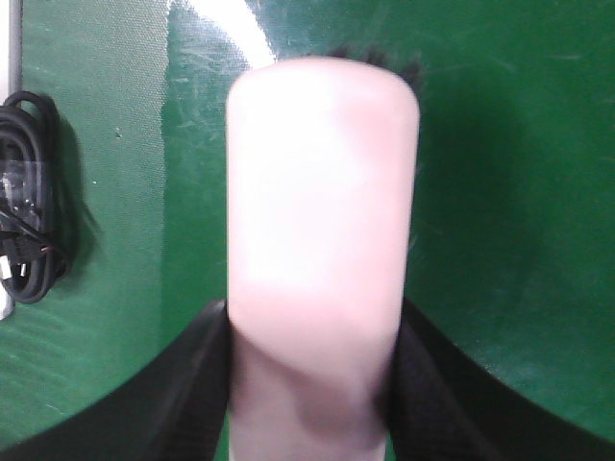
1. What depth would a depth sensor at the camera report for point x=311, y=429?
Approximately 103 mm.
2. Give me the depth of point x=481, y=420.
Approximately 69 mm.
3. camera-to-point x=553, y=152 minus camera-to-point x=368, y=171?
Approximately 103 mm.
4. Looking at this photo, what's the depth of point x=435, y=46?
Approximately 194 mm.
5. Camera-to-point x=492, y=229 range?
Approximately 209 mm.
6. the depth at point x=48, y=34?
Approximately 226 mm.
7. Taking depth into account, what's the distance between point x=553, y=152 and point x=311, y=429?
Approximately 154 mm.
